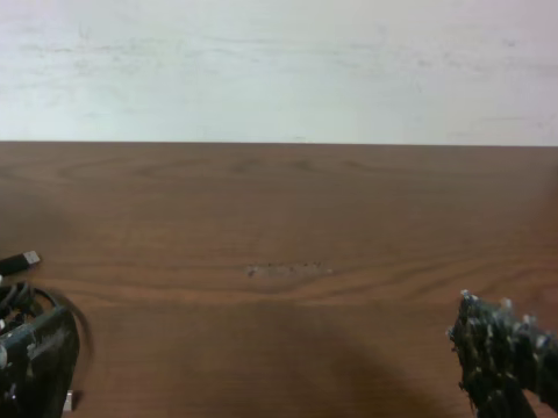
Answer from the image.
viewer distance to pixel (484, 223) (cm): 44.7
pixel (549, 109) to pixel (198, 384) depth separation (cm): 36.1
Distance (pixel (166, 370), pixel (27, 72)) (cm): 49.3
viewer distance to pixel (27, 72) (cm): 51.8
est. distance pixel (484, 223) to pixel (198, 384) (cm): 36.3
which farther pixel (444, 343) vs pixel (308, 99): pixel (308, 99)
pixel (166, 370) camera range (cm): 26.2
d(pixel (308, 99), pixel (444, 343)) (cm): 39.4
